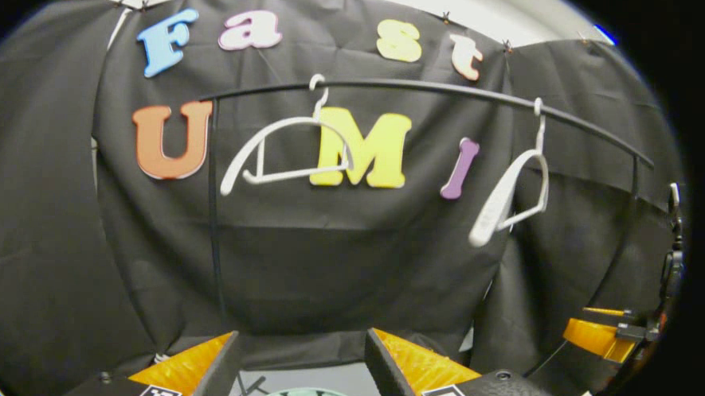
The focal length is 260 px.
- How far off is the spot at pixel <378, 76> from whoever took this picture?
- Roughly 75.8 cm from the viewpoint.
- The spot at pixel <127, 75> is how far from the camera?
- Somewhere near 51.4 cm.
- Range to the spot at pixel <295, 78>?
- The depth is 70.1 cm.
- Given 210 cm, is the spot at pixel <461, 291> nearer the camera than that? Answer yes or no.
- Yes
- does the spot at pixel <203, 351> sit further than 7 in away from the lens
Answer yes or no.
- No
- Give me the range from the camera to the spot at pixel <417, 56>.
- Close to 77.3 cm.
